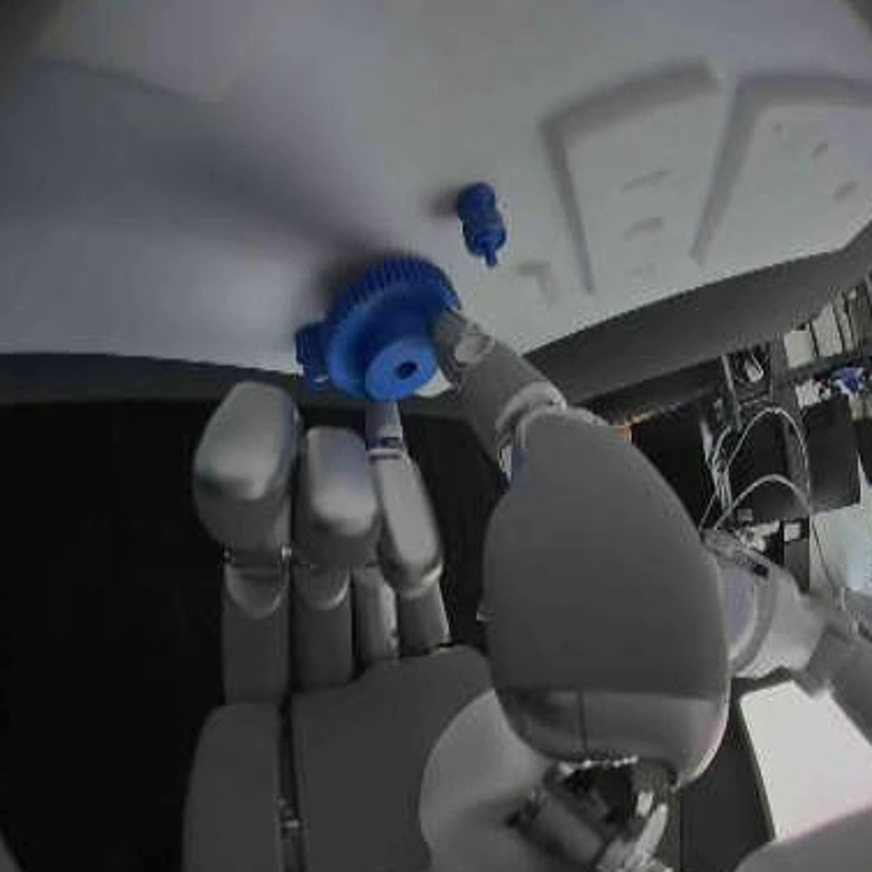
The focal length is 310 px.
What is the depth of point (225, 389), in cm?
16.7
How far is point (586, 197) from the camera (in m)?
0.083
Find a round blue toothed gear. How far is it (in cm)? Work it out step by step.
Location: (375, 343)
Edges: (342, 291), (424, 380)
Span in the image = √((424 - 342)² + (380 - 291)²) = 121 px
Actual span ≈ 4.6 cm
Distance from the camera = focal length · actual span / span in the image = 310 · 4.6 / 121 = 11.8 cm
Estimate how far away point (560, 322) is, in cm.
19.6
